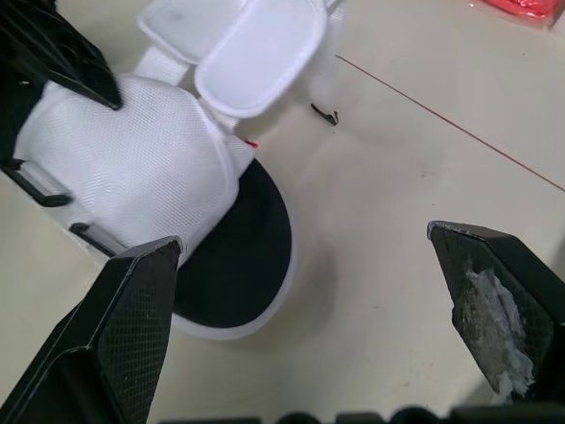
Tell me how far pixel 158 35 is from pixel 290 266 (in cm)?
14.2

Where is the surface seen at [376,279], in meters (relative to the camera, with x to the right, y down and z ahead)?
(0.053, 0.038, 0.211)

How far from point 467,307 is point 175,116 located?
5.45 inches

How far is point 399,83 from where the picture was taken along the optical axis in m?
0.309

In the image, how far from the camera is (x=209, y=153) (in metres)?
0.171

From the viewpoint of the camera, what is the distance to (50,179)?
16.3cm

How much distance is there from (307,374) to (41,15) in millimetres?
199

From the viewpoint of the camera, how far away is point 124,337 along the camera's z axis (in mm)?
68

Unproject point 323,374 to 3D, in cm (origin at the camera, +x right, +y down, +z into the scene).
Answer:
(2.0, 8.0, 18.2)

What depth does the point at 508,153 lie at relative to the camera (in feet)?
0.916

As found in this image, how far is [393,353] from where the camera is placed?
0.190m

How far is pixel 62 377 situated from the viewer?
5.8 centimetres

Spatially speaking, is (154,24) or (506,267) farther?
(154,24)

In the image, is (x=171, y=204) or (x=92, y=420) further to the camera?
(x=171, y=204)

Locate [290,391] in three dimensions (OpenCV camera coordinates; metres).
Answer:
(0.004, 0.086, 0.177)

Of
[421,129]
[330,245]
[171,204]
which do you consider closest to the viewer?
[171,204]

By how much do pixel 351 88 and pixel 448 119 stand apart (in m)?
0.080

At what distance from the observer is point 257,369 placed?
0.180 meters

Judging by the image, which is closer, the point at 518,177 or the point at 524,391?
the point at 524,391

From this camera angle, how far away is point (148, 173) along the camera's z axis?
163 millimetres

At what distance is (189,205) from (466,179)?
0.637ft

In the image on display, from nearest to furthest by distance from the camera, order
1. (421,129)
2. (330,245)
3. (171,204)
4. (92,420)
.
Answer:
1. (92,420)
2. (171,204)
3. (330,245)
4. (421,129)

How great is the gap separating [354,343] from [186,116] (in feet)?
0.455
